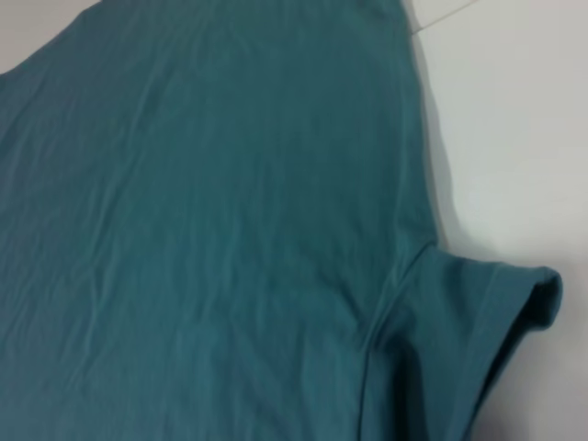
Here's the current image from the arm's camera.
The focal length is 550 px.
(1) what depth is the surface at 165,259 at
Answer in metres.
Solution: 0.366 metres.
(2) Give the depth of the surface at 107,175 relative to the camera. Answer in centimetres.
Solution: 45.6 centimetres.
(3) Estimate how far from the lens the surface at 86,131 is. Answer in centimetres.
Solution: 51.2 centimetres.
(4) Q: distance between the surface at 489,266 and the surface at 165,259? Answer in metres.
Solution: 0.212 metres.
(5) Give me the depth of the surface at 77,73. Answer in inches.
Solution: 23.1 inches.
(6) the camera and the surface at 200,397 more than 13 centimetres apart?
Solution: Yes.
